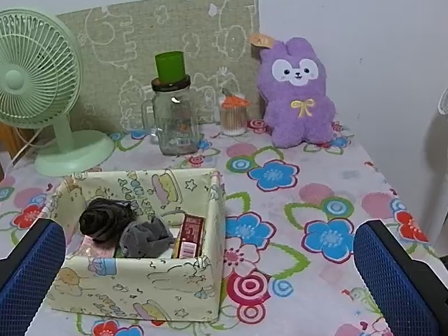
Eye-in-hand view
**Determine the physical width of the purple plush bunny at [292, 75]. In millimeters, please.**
I'd estimate 116 millimeters.

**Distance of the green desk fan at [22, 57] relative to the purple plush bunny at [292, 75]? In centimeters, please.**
Around 47.4 centimeters.

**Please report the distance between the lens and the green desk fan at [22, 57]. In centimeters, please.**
Roughly 49.4 centimeters from the viewpoint.

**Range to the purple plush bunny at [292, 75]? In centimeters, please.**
The camera is 64.2 centimeters from the purple plush bunny at [292, 75].

